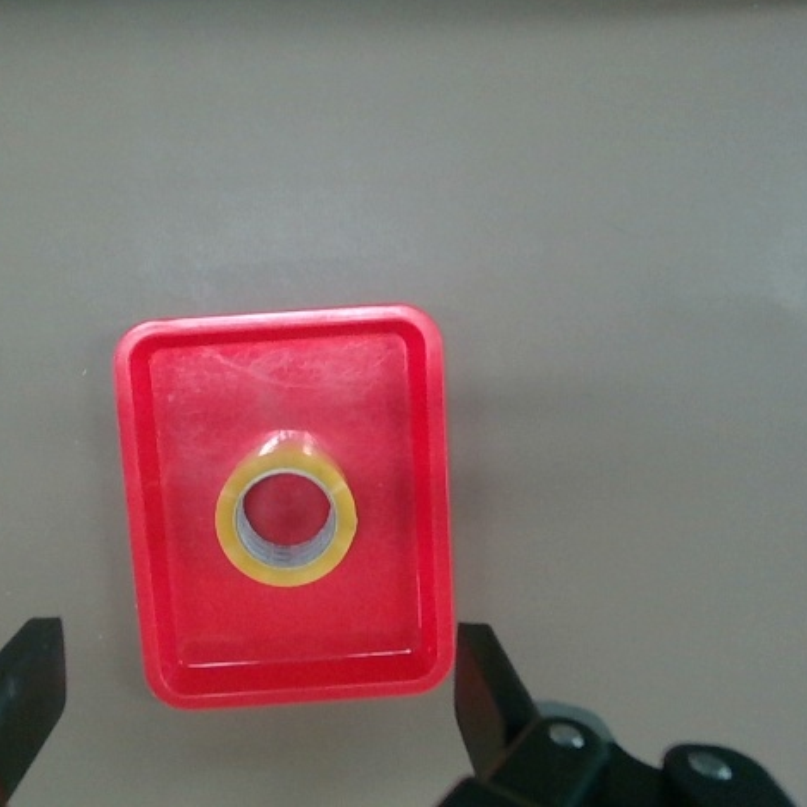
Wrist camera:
Edge to edge, the tray at pixel <166, 498> spans 0.266 meters.
